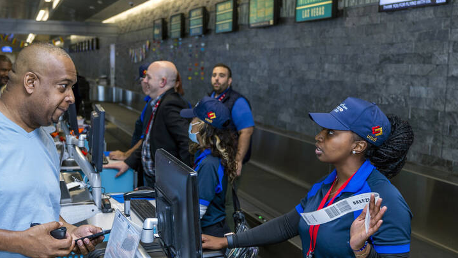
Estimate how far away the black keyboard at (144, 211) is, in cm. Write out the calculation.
Opposite edges: (131, 209), (155, 209)
True span ≈ 14.3 cm
Apparent span = 155 − 131 = 24 px
Focal length ≈ 500 px
Distance from the camera = focal length × true span ÷ apparent span = 500 × 14.3 ÷ 24 = 297.9 cm
